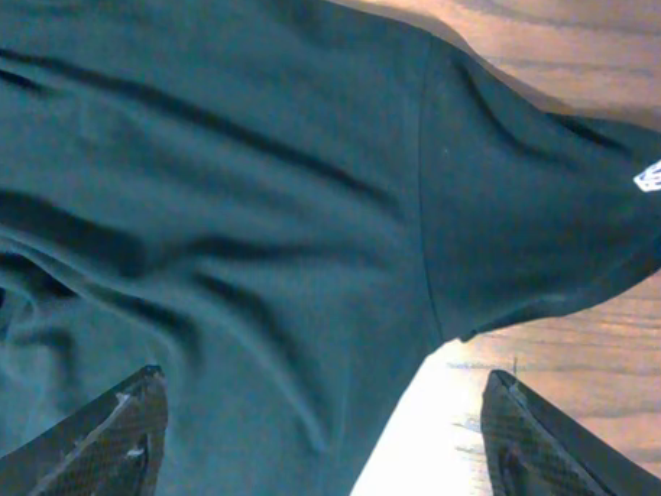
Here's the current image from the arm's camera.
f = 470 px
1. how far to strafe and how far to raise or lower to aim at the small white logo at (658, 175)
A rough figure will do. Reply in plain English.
Needs 7 inches right and 0 inches up to point at the small white logo at (658, 175).
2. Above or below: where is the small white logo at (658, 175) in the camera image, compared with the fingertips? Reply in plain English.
In the camera image, the small white logo at (658, 175) is above the fingertips.
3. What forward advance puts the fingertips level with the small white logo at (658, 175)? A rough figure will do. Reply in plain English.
6 inches or so.
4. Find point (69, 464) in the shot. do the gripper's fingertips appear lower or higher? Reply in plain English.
In the shot, the gripper's fingertips appear higher than point (69, 464).
